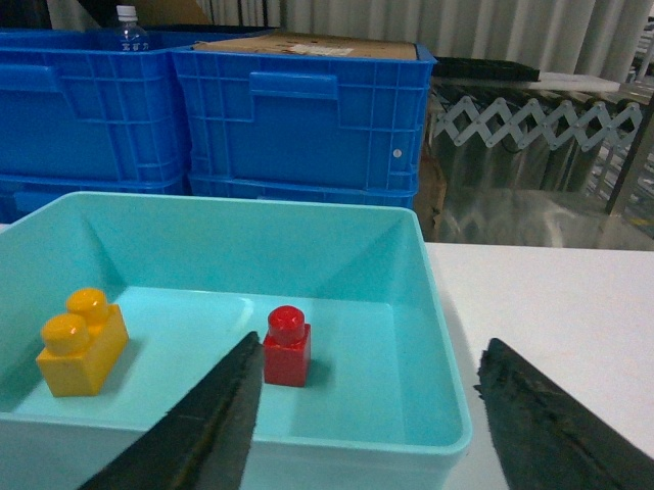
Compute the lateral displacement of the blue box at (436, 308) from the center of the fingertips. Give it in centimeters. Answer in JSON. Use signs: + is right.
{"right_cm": 4.7}

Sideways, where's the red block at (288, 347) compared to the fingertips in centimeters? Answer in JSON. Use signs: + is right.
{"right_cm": -4.3}

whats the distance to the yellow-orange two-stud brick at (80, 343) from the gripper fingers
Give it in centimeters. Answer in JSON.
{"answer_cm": 25.2}

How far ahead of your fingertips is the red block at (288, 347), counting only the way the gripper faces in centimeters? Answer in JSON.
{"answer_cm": 13.8}

